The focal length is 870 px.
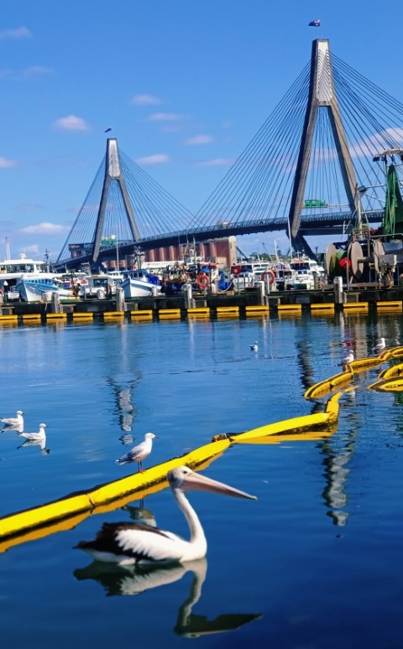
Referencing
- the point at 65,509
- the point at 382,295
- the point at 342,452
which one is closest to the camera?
the point at 65,509

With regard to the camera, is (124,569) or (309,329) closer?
(124,569)

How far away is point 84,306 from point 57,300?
7.49ft

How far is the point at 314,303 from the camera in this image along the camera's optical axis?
206 ft

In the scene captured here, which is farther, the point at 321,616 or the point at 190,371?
the point at 190,371

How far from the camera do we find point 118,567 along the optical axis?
407 inches

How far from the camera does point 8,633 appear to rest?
29.1 feet

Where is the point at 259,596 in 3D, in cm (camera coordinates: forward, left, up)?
(945, -63, -296)

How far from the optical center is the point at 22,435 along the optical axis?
18500 mm

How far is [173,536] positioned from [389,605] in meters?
2.58

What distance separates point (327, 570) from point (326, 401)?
41.4 ft

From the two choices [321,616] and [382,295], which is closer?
[321,616]

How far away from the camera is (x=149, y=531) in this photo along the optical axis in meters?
9.88

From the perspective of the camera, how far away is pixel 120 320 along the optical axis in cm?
6650

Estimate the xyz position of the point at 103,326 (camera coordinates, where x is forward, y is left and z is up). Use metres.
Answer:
(60.91, 6.86, -0.15)

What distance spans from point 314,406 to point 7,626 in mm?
13709

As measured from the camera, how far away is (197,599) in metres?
9.45

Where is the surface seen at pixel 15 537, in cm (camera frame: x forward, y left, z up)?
(1166, 250, -287)

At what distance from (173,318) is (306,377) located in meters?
38.7

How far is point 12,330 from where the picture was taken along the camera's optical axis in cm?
6234

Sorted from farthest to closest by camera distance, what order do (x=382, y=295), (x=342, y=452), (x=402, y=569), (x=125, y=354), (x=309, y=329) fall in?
(x=382, y=295)
(x=309, y=329)
(x=125, y=354)
(x=342, y=452)
(x=402, y=569)

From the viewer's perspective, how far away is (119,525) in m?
9.88

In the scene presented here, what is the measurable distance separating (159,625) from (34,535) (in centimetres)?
339
